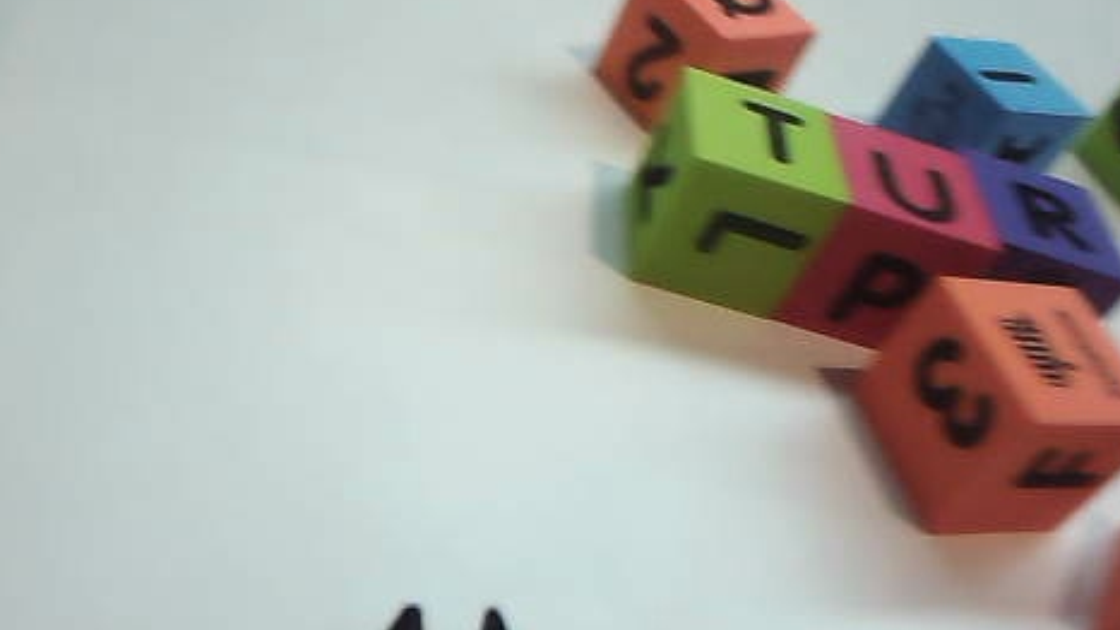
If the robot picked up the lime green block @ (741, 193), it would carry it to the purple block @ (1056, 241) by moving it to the right in the frame.
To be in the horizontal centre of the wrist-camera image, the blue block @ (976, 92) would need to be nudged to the left.
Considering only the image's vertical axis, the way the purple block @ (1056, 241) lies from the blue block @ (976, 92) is down.
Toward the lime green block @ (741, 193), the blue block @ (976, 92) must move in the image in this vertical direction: down.
